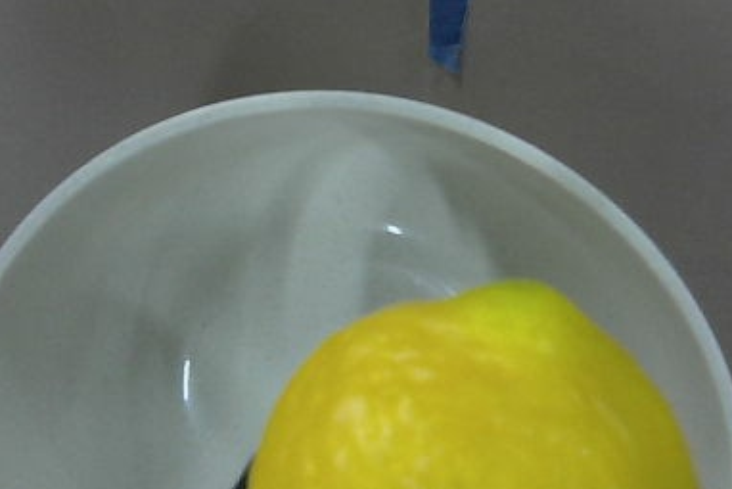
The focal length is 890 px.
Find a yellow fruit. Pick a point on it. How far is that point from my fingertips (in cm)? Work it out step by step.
Where the fingertips would meet: pixel (452, 486), depth ≈ 16.0 cm
Yellow fruit: pixel (480, 470), depth ≈ 11.5 cm
Forward = object depth − fingertip depth = 11.5 − 16.0 = -4.5 cm
Right of the fingertips ≈ 0.0 cm
Down from the fingertips ≈ -1.8 cm
Total distance = √(forward² + right² + down²) = √((-4.5)² + 0.0² + (-1.8)²) = 4.8 cm
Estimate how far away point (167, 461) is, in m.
0.221
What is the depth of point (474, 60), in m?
0.222
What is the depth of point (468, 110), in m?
0.224
